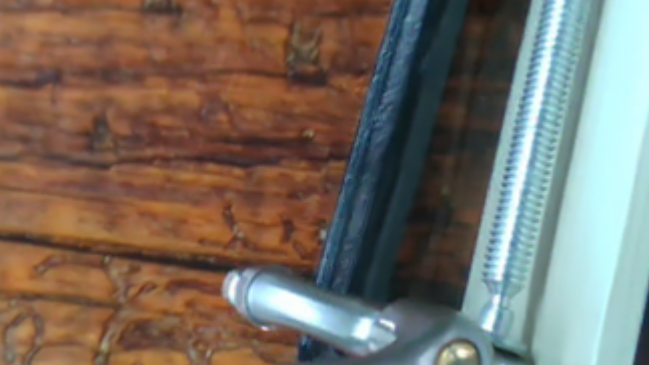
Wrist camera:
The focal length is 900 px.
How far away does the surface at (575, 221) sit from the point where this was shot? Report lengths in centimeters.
31.2 centimeters
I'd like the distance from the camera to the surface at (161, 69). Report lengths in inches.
17.2 inches
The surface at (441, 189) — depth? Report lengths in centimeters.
44.4 centimeters
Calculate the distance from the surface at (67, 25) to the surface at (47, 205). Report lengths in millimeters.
88 millimeters
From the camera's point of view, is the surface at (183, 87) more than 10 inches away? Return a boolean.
true
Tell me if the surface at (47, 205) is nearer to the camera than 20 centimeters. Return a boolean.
false
